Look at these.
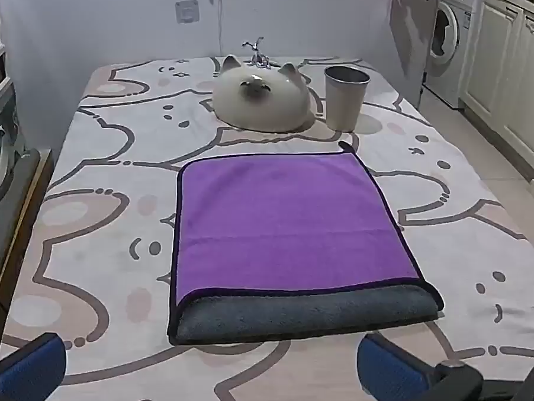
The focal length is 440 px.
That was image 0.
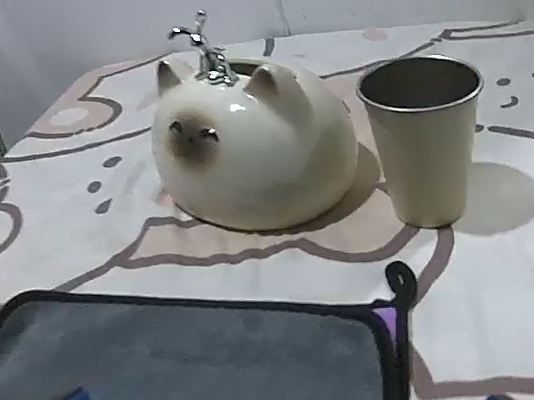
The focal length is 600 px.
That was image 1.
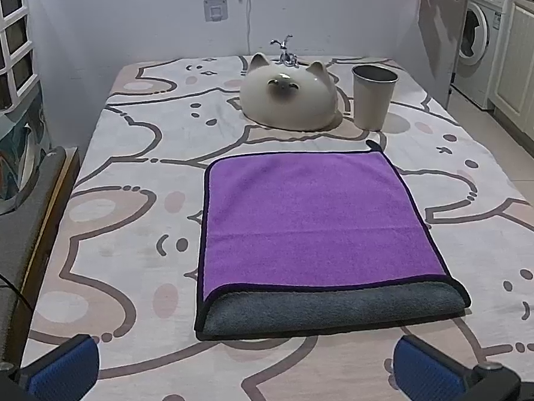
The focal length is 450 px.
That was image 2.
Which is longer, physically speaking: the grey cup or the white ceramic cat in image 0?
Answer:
the white ceramic cat
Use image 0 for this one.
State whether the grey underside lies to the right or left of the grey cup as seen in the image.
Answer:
left
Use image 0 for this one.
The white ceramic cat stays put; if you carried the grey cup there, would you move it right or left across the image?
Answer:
left
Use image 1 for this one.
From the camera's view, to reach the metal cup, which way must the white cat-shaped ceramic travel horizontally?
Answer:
right
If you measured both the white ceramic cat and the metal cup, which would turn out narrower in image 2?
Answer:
the metal cup
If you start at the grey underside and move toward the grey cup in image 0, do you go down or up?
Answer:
up
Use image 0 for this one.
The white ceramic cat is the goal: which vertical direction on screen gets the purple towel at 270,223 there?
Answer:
up
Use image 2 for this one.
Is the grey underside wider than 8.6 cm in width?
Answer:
no
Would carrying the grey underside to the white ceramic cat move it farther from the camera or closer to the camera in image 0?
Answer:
farther
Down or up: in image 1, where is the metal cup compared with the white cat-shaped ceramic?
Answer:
up
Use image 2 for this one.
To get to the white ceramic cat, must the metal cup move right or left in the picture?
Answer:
left
